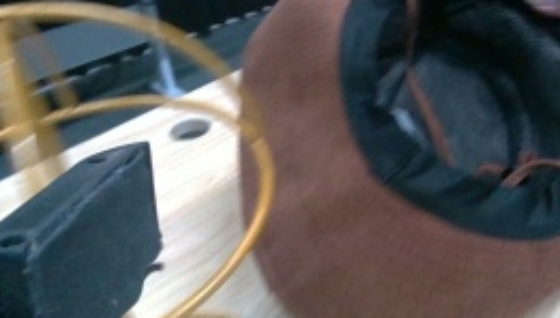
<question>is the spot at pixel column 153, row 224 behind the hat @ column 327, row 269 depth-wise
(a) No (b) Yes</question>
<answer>(a)</answer>
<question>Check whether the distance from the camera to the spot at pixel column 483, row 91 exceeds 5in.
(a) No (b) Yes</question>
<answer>(b)</answer>
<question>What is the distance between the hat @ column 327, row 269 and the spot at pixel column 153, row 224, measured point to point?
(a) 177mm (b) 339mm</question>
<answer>(a)</answer>
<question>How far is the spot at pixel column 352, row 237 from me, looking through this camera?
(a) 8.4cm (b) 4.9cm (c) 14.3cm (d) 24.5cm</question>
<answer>(d)</answer>
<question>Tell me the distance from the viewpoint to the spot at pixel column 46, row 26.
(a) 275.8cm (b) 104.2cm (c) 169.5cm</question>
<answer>(c)</answer>
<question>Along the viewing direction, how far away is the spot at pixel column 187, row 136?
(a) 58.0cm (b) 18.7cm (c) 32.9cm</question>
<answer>(a)</answer>
